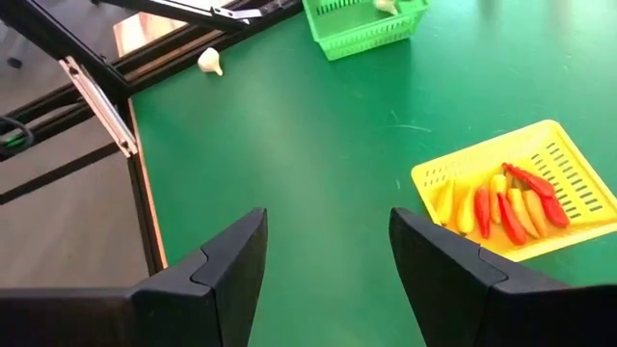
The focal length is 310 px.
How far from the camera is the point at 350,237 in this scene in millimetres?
363

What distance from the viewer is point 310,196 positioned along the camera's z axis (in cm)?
39.2

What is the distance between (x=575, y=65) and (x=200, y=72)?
52.3cm

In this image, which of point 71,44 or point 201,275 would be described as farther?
point 71,44

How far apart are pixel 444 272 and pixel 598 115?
1.404 ft

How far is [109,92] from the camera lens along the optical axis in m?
0.49

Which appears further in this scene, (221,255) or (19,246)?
(19,246)

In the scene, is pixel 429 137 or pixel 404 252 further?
pixel 429 137

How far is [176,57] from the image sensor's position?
0.51m

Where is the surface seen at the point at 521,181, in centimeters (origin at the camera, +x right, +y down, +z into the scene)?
(23.4, 0.9, 34.0)

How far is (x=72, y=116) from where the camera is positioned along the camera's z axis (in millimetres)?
512

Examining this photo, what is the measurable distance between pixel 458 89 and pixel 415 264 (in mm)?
384

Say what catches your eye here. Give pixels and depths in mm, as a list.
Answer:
- black frame rail [118, 89]: 493 mm

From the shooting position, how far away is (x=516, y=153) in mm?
341

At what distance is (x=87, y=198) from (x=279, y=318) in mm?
1530

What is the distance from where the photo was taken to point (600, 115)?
360 mm

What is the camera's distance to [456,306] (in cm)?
7.1

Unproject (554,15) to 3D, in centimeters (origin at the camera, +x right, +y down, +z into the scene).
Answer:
(33.5, -21.3, 41.9)
